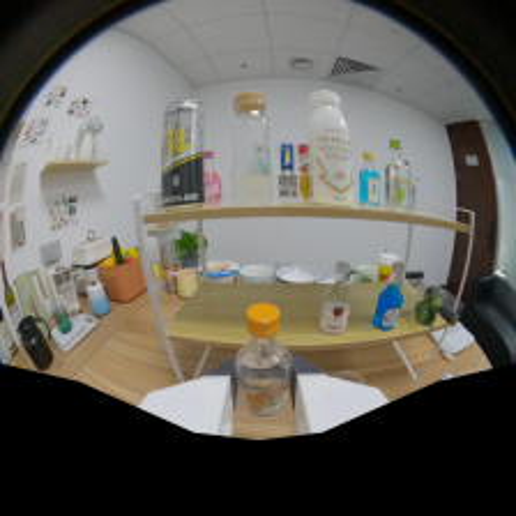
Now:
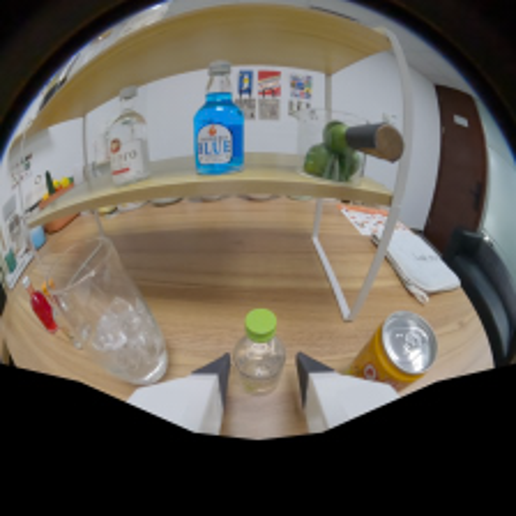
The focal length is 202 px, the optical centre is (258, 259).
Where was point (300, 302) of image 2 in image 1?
[392, 377]
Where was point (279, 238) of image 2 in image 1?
hidden
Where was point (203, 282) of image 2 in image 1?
hidden
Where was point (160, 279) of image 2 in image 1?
hidden
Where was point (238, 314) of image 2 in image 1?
hidden
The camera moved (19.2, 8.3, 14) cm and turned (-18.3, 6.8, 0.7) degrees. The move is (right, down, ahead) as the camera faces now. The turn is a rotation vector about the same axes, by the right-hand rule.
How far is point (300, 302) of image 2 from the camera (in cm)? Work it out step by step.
Match in image 1: (392, 377)
Lens distortion: too large to triangulate
Depth by eye ≈ 25.0 cm
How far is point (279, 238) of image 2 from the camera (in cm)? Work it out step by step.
Match in image 1: hidden, so can't triangulate
Depth by eye ≈ 38.3 cm
